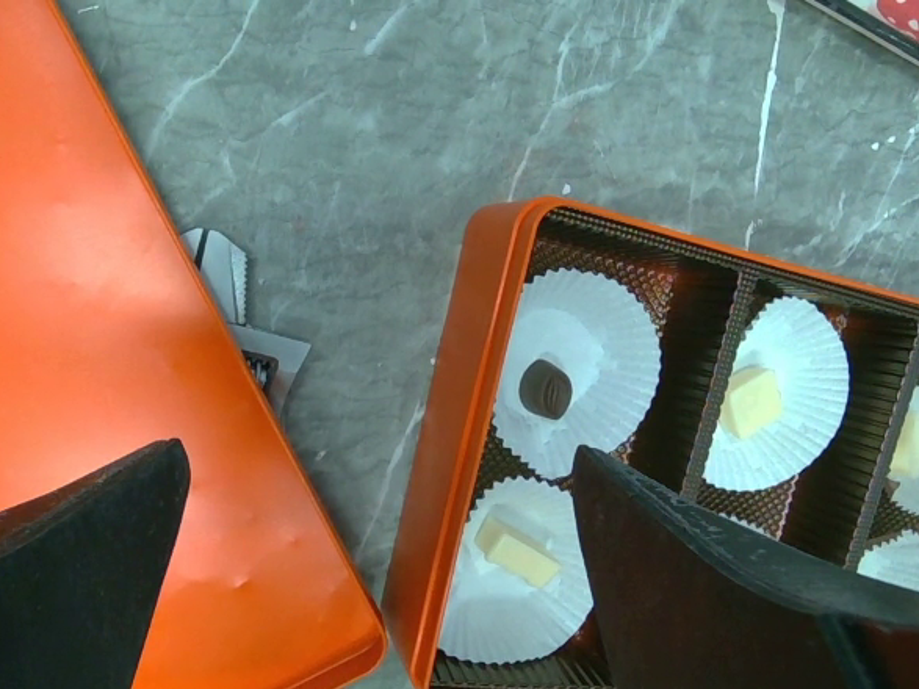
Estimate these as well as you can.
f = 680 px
Where would you grab the orange box at x=702, y=282, its right or left side, to pull it out toward the nearest side edge of the image?

Right

If the gripper sweeps from the far right of the camera view to the far left, does it pass the white pleated paper cup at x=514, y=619 before or after passing its current position?

Before

Trimming one side off the image so that the part of the orange box at x=702, y=282 is cut out, which side goes, the right or left?

Right

